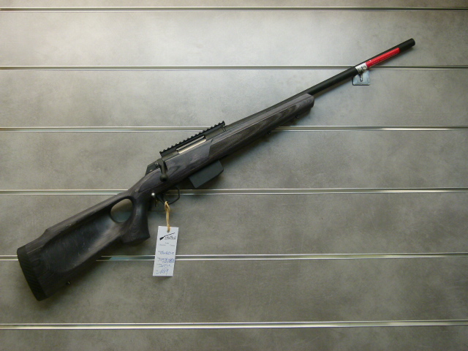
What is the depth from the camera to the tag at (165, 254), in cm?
102.3
